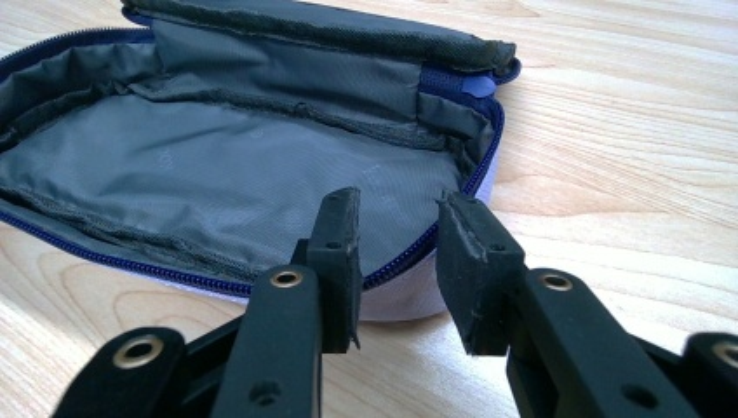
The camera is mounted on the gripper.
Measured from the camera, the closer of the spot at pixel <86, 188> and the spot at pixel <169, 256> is the spot at pixel <169, 256>.
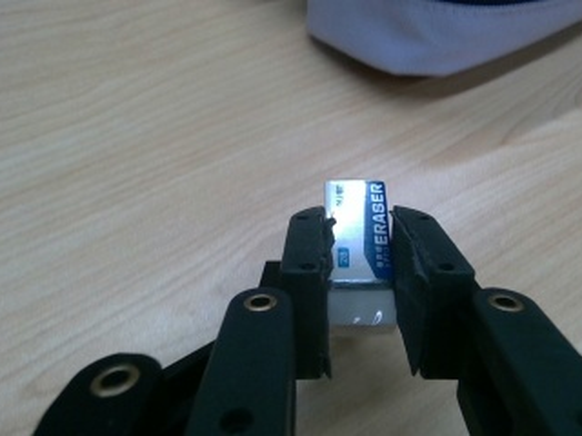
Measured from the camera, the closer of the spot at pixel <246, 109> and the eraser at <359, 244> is the eraser at <359, 244>.
